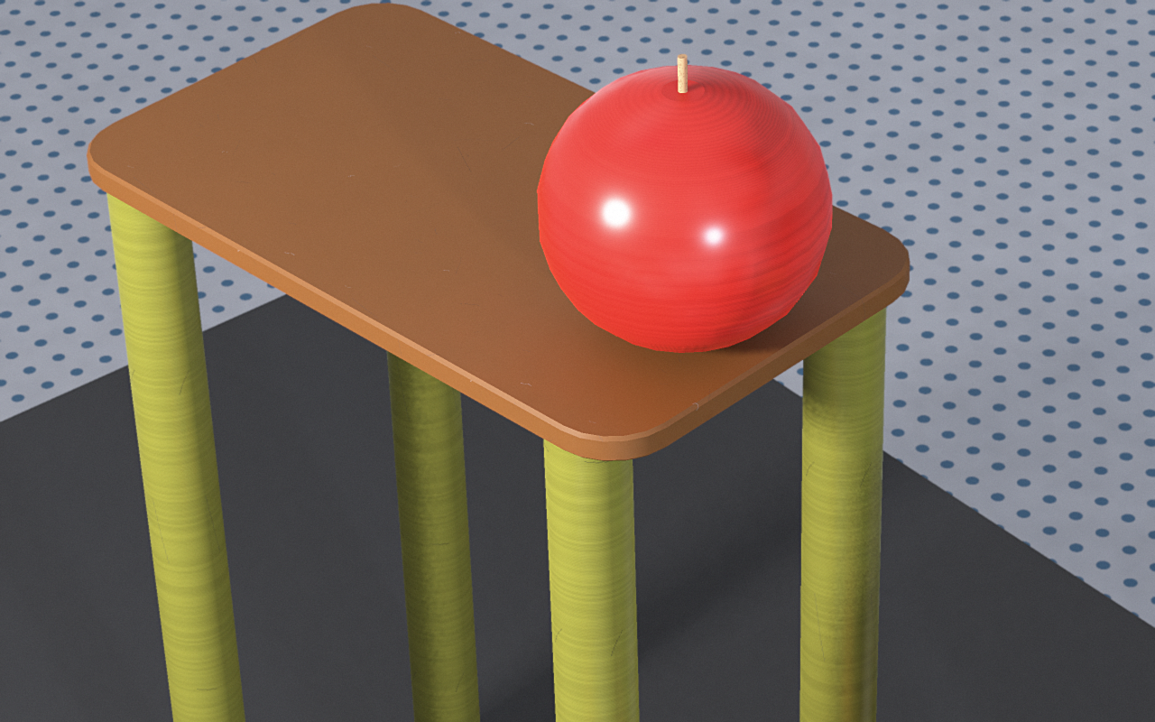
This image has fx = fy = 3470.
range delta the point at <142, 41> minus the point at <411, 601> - 1.9 metres
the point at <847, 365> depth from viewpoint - 1.0 metres
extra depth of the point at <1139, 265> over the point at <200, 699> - 1.6 metres
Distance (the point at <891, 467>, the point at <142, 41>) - 1.8 metres
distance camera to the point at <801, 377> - 2.6 metres
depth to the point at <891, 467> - 1.4 metres
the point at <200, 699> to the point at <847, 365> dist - 0.3 metres
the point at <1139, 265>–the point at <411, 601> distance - 1.6 metres
